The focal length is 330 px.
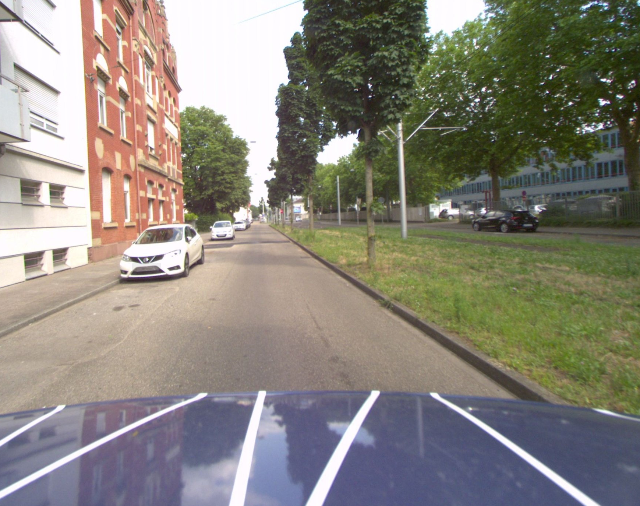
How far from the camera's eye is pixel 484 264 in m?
10.1

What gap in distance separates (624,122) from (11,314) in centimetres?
2923

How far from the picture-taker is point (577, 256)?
11.1 meters

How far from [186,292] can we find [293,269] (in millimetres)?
3914

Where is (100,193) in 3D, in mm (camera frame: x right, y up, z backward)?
(-8872, 2346, -12046)

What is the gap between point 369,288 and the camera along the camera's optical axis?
289 inches

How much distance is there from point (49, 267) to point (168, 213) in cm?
1293

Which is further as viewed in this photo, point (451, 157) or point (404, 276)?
point (451, 157)

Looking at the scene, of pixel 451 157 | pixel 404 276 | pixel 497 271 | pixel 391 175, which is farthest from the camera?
pixel 391 175

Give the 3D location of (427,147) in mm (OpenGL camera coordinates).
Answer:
(10503, 10826, -35707)

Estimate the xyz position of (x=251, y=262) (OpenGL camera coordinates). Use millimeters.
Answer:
(-2688, -359, -12517)

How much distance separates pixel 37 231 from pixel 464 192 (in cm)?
7477

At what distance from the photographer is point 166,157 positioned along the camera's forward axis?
2094cm

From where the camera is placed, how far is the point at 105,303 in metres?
6.83

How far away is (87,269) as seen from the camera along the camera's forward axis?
428 inches

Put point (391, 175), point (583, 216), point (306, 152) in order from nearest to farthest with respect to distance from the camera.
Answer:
point (306, 152)
point (583, 216)
point (391, 175)

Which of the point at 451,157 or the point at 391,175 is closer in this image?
the point at 451,157

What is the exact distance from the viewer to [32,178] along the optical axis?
26.6ft

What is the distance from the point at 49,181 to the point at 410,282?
1059 centimetres

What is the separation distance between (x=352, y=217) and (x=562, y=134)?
4968 centimetres

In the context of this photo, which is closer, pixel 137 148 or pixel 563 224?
pixel 137 148

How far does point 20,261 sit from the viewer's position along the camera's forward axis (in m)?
7.75

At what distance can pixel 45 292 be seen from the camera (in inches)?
287
